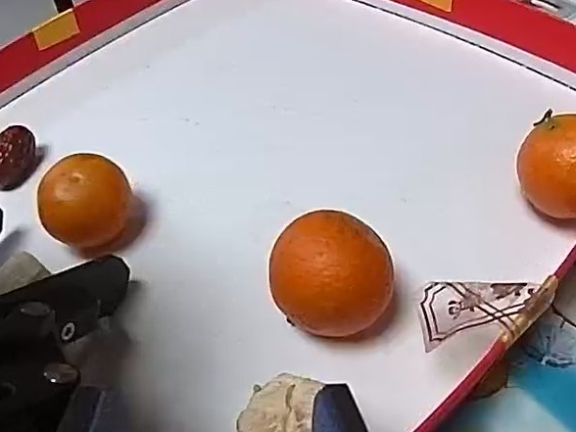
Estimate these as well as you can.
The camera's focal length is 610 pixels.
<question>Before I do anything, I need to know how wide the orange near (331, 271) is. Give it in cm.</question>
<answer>around 3.2 centimeters</answer>
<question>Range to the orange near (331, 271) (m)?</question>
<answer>around 0.147 meters</answer>
